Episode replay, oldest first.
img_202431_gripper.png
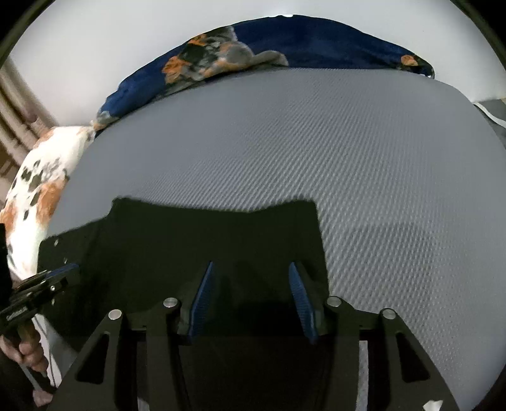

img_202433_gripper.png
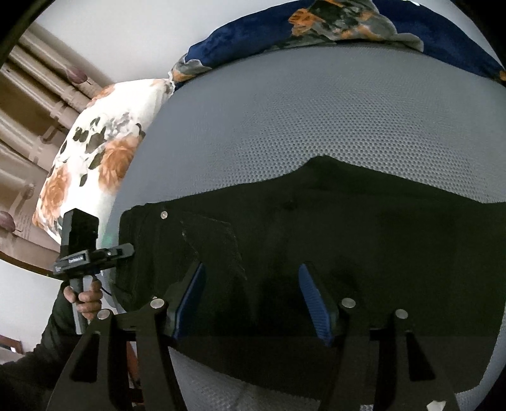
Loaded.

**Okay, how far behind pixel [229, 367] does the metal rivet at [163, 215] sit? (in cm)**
Roughly 8 cm farther from the camera.

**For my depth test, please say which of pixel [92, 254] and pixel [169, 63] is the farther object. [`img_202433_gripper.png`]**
Pixel [169, 63] is farther.

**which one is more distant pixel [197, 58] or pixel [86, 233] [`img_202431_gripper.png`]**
I think pixel [197, 58].

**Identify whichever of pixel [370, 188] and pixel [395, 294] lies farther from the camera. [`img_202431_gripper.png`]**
My answer is pixel [370, 188].

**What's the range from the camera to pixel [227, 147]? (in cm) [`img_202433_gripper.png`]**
27 cm.

